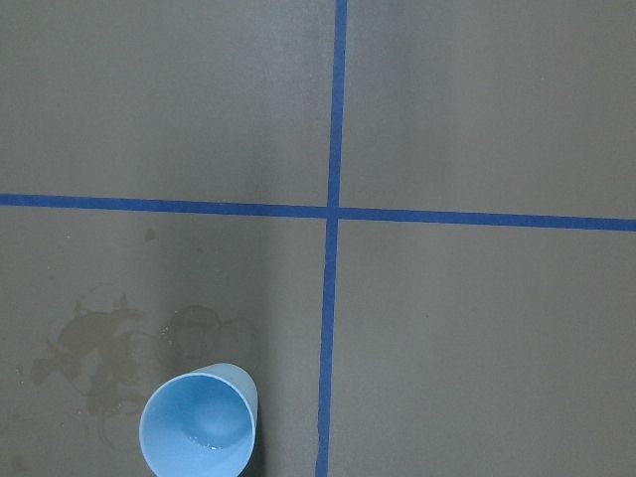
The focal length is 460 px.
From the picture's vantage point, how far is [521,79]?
0.397m

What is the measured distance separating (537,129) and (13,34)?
0.466 metres

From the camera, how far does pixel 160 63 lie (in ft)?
1.315

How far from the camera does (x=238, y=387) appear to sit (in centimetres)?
31.7

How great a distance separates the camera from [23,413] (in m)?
0.389

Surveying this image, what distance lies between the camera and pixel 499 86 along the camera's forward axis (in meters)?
0.397

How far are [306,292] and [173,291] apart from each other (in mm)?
114

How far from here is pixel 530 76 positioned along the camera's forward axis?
1.304 feet

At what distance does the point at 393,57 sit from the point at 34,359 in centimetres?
40.4

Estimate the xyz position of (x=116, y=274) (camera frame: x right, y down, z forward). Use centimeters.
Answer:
(-17.3, 3.3, 39.3)

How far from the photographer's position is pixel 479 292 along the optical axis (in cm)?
38.9

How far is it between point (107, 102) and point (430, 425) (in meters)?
0.392

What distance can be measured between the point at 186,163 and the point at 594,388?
39.6cm

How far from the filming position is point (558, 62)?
1.305 ft

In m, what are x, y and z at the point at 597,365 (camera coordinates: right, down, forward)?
(0.236, 0.108, 0.385)

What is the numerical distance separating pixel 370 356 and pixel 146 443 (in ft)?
0.598

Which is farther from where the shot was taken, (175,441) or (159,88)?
(159,88)

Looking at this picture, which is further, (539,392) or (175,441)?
(539,392)

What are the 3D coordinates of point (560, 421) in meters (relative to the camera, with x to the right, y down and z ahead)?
(0.204, 0.155, 0.384)

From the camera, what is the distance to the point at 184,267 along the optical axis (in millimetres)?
392

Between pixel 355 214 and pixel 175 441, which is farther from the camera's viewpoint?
pixel 355 214
